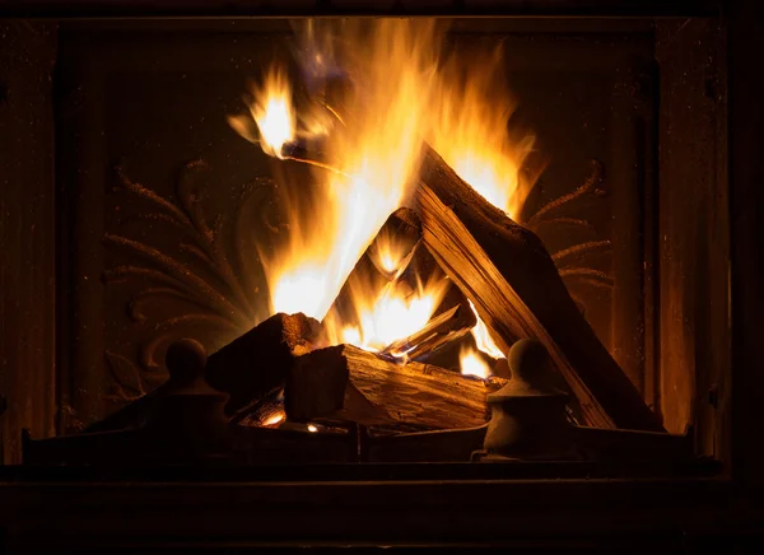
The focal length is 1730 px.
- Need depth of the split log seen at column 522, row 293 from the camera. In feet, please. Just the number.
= 5.2
